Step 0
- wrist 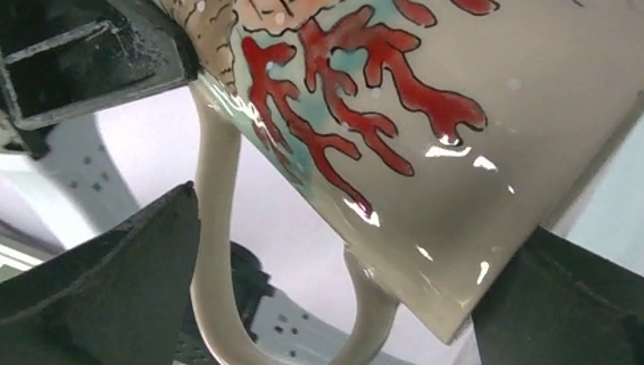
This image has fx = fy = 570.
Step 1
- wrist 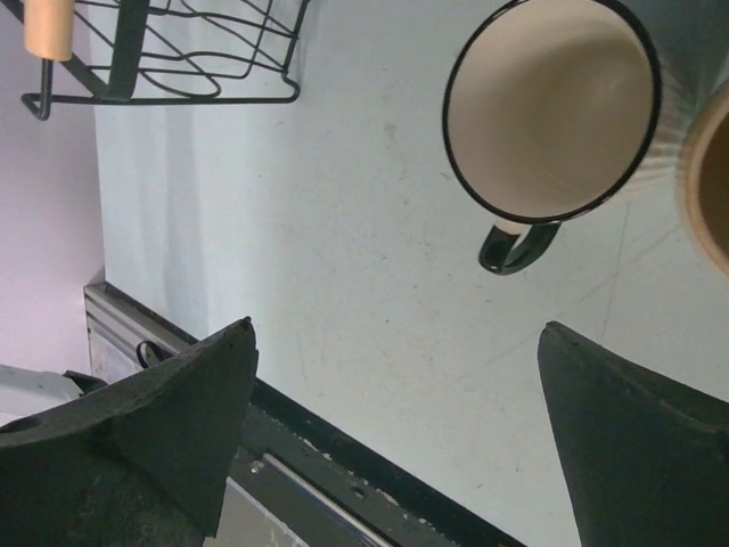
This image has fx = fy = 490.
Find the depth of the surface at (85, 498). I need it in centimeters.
Approximately 7 centimetres.
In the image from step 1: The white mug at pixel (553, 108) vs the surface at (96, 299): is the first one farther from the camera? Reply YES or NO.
NO
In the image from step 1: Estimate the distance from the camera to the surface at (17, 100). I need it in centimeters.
Around 67 centimetres.
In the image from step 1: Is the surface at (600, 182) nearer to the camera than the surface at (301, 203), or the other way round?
The surface at (600, 182) is nearer the lens.
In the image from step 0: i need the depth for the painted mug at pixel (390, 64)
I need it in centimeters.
About 11 centimetres.
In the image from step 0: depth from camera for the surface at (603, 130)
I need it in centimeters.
Its depth is about 9 centimetres.
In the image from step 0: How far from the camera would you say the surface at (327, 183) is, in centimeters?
The surface at (327, 183) sits about 12 centimetres away.
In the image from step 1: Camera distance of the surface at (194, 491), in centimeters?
11 centimetres.
